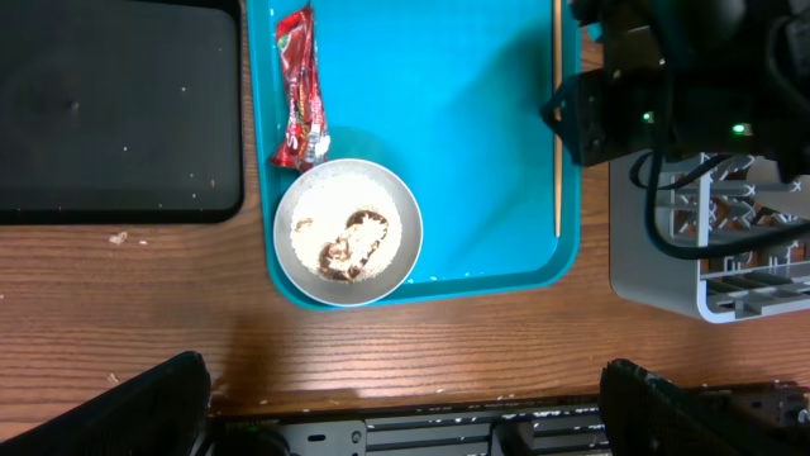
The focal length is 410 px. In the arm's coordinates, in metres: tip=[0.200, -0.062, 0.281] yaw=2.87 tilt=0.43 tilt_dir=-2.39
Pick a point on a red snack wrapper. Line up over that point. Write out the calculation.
Red snack wrapper: at (301, 151)
Going straight down, the gripper lands at: (333, 241)
Offset right in the picture: about -0.025 m
Offset up in the picture: about 0.074 m
Picture right, in the arm's axes = (cos(yaw), sin(yaw)) = (cos(2.87), sin(2.87)) = (-0.963, 0.268)
Picture up, in the arm's axes = (-sin(yaw), cos(yaw)) = (-0.268, -0.963)
Move = offset right * picture right + offset up * picture up = -0.025 * (-0.963, 0.268) + 0.074 * (-0.268, -0.963) = (0.004, -0.078) m
Goal = tip + move = (0.200, -0.062) + (0.004, -0.078) = (0.204, -0.140) m
Distance to move = sqrt(0.004^2 + (-0.078)^2) = 0.078 m
Lined up before the move (within 0.02 m)? 0.078 >= 0.02, so no
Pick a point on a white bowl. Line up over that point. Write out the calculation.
White bowl: at (330, 291)
Going straight down, the gripper lands at: (333, 241)
Offset right in the picture: about -0.003 m
Offset up in the picture: about -0.041 m
Picture right, in the arm's axes = (cos(yaw), sin(yaw)) = (cos(2.87), sin(2.87)) = (-0.963, 0.268)
Picture up, in the arm's axes = (-sin(yaw), cos(yaw)) = (-0.268, -0.963)
Move = offset right * picture right + offset up * picture up = -0.003 * (-0.963, 0.268) + (-0.041) * (-0.268, -0.963) = (0.014, 0.039) m
Goal = tip + move = (0.200, -0.062) + (0.014, 0.039) = (0.214, -0.023) m
Distance to move = sqrt(0.014^2 + 0.039^2) = 0.041 m
Lined up before the move (within 0.02 m)? 0.041 >= 0.02, so no
